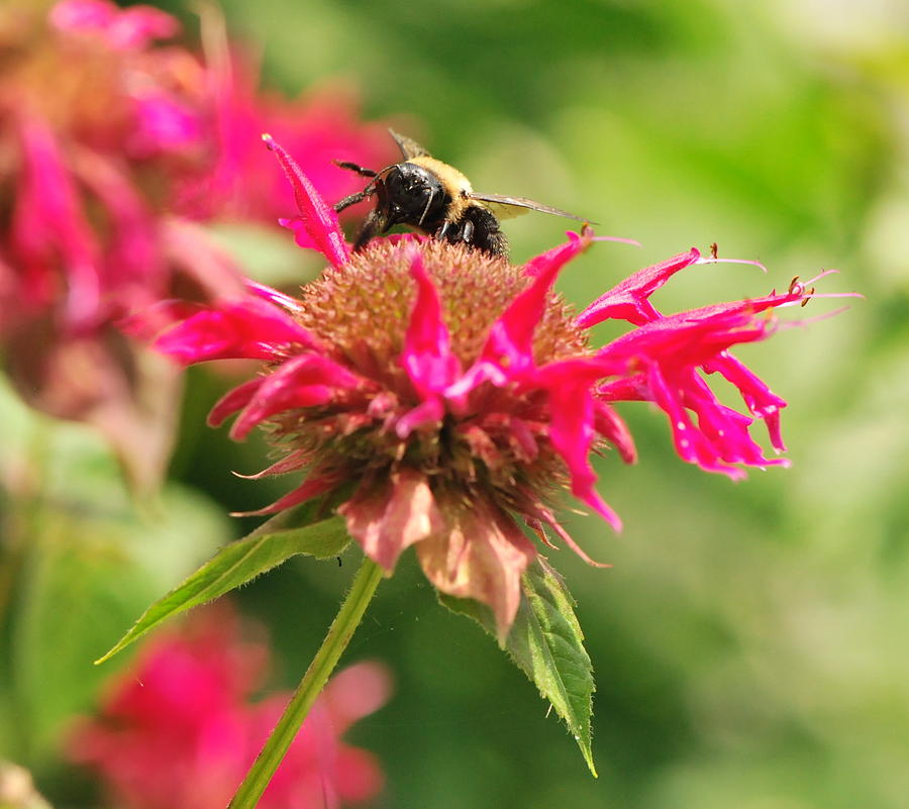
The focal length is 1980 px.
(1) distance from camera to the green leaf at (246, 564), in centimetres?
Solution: Close to 14.7 cm.
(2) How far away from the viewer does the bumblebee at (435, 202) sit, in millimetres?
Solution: Roughly 187 mm from the viewpoint.
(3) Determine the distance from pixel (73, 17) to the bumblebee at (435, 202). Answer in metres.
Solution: I get 0.085 m.
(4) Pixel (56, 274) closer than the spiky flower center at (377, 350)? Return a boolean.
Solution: False
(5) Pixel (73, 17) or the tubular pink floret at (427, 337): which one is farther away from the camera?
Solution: Pixel (73, 17) sits farther back.
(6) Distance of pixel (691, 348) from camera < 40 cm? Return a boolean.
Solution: True
